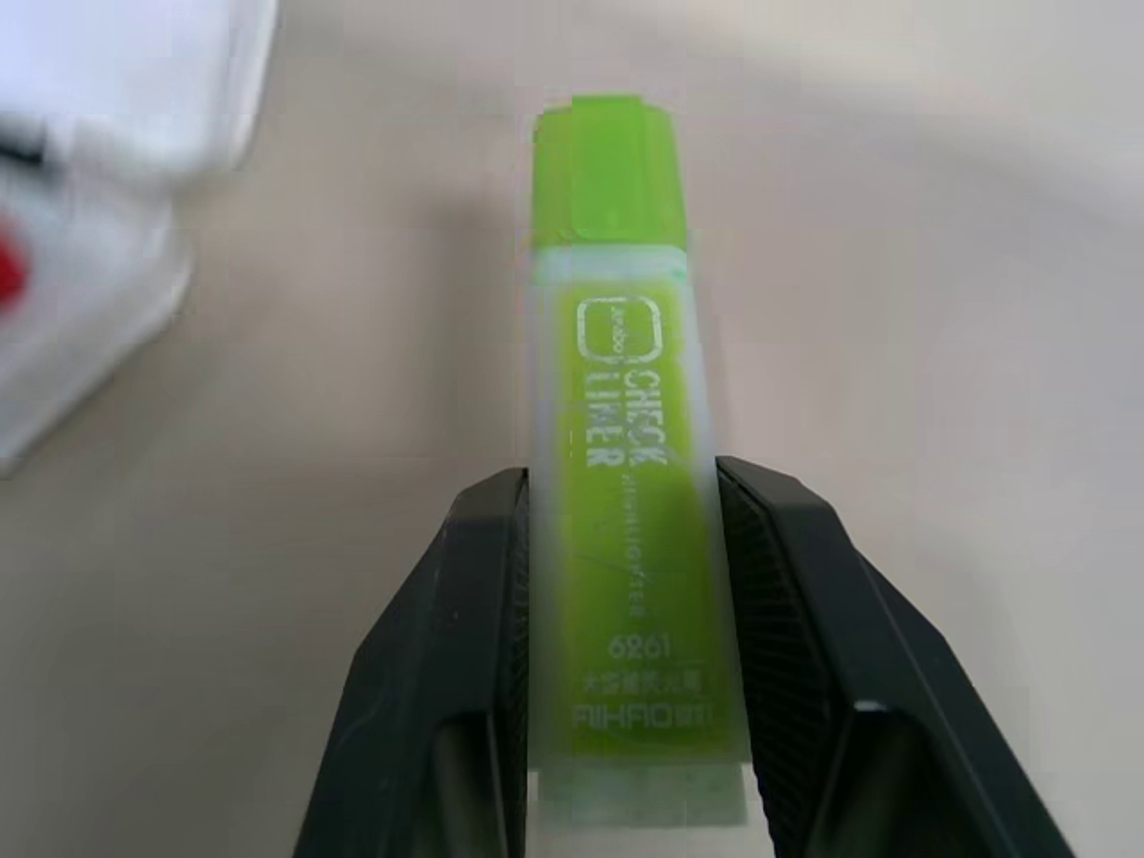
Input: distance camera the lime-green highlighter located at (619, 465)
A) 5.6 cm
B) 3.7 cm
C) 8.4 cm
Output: C
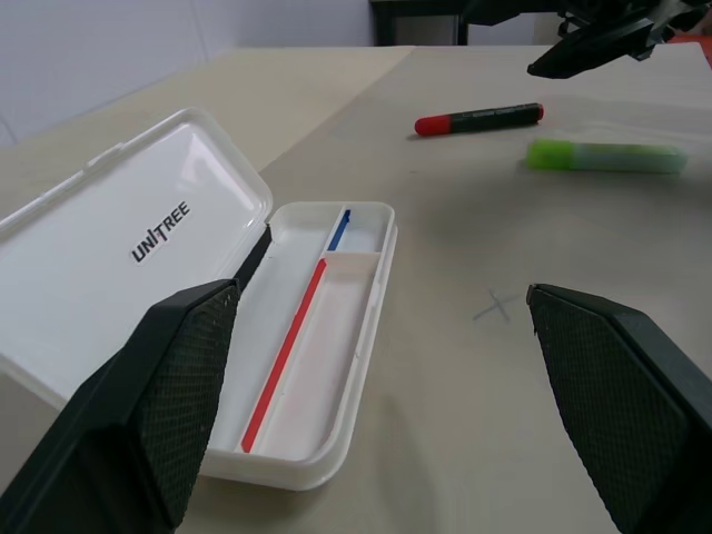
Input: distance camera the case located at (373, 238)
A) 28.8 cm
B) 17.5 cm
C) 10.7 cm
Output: A
